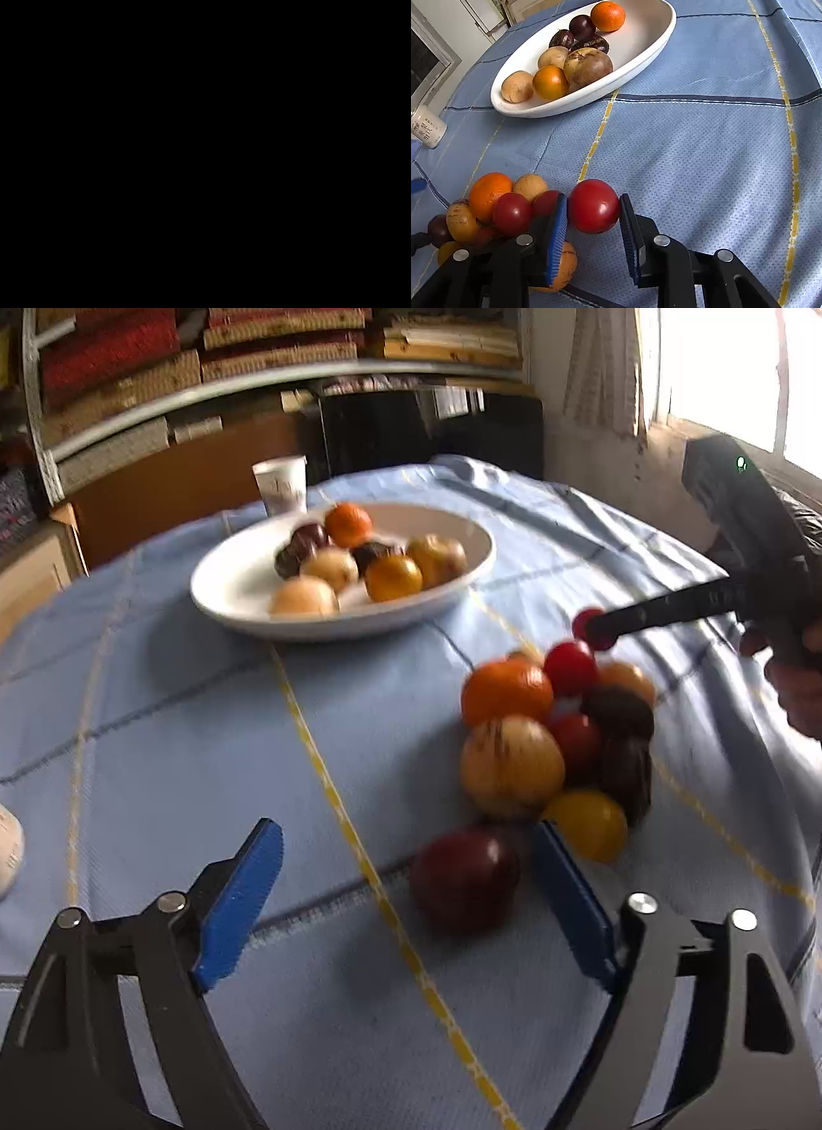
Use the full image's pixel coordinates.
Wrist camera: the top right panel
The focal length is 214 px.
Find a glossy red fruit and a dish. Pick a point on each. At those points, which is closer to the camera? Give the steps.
Glossy red fruit: at (594, 206), depth ≈ 10.7 cm
Dish: at (648, 37), depth ≈ 22.5 cm
Comparison: 10.7 < 22.5
Closer: glossy red fruit
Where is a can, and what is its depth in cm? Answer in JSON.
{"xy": [427, 127], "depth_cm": 33.0}
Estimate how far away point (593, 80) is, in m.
0.179
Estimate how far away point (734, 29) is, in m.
0.184
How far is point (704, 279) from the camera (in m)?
0.063
